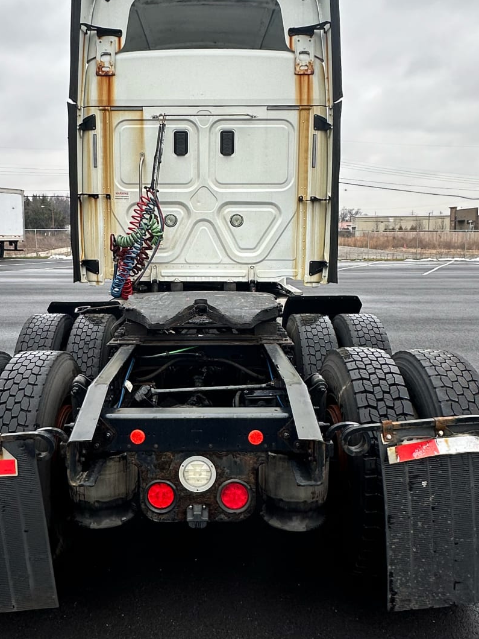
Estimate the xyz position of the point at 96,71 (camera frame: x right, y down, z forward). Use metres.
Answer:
(-1.11, -1.92, 4.44)

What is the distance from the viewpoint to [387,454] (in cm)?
221

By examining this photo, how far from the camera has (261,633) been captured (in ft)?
7.95

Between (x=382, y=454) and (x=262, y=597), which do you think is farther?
(x=262, y=597)

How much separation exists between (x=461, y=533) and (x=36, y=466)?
1.61m

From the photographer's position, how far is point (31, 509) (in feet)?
7.06

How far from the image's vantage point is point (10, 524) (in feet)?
7.05

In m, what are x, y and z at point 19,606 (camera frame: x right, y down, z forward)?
(-0.83, 1.08, 2.19)

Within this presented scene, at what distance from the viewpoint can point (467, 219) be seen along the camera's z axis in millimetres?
79685

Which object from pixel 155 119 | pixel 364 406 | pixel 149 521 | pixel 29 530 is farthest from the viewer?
pixel 155 119

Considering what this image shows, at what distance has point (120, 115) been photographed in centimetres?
449

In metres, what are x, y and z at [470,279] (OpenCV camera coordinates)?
(7.87, -1.39, 20.81)

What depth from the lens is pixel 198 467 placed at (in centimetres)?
237

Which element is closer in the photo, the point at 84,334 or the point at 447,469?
the point at 447,469

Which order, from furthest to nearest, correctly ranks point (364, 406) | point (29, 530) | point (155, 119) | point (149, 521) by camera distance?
point (155, 119)
point (149, 521)
point (364, 406)
point (29, 530)

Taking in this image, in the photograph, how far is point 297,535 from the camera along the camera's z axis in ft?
10.6

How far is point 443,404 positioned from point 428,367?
0.75ft

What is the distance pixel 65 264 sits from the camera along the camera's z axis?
2902 cm

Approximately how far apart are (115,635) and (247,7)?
442 cm

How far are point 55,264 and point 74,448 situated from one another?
28647 mm

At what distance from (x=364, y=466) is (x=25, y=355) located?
1.69 meters

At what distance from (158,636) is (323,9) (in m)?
4.28
